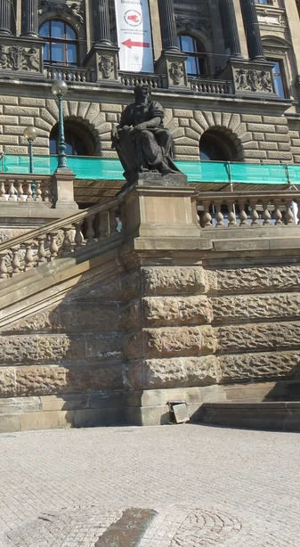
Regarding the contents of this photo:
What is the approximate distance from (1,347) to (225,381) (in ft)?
13.5

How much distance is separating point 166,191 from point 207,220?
120 cm

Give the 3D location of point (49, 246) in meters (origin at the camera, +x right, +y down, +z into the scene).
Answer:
(-1.95, -0.53, 13.01)

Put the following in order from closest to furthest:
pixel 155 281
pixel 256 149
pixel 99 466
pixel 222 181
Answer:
1. pixel 99 466
2. pixel 155 281
3. pixel 222 181
4. pixel 256 149

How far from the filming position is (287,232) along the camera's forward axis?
1368cm

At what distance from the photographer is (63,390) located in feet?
40.9

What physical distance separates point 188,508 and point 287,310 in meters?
8.39

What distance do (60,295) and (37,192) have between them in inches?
262

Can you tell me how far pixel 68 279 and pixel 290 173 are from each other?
52.5 feet

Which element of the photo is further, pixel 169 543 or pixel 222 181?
pixel 222 181

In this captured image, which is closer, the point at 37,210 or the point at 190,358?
the point at 190,358

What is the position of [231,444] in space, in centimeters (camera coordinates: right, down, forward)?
(100, 209, 875)

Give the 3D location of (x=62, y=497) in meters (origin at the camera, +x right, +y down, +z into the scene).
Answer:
(-0.74, 1.87, 6.00)

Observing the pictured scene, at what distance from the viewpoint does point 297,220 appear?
14176mm

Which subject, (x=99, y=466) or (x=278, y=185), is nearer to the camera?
(x=99, y=466)

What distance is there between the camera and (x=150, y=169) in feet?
43.3

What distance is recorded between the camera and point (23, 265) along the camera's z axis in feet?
42.4

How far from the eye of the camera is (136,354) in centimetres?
1235

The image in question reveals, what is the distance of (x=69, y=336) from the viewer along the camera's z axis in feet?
41.1

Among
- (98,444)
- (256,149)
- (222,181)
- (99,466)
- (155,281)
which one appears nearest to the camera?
(99,466)

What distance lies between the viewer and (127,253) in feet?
41.0

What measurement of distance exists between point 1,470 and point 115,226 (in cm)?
686

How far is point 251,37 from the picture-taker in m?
33.1
